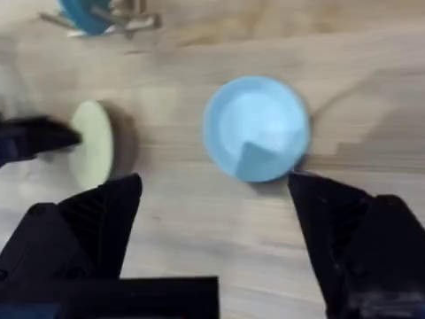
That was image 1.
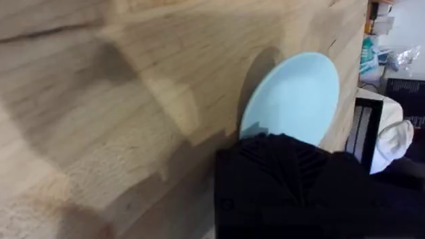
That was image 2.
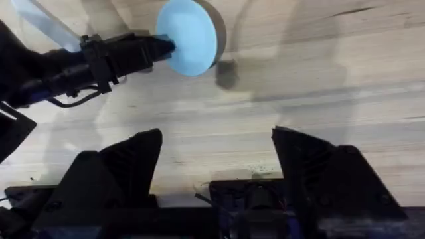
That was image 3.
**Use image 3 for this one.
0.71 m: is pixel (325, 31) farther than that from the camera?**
No

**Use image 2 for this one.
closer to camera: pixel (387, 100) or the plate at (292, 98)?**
The plate at (292, 98)

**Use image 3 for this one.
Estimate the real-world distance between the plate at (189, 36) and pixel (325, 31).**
0.201 m

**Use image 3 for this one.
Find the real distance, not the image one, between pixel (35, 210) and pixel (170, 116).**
0.352 m

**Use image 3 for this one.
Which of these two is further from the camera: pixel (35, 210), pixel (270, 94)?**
Pixel (35, 210)

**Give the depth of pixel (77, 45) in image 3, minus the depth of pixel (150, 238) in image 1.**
-0.121 m

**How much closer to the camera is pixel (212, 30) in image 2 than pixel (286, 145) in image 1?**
0.192 m

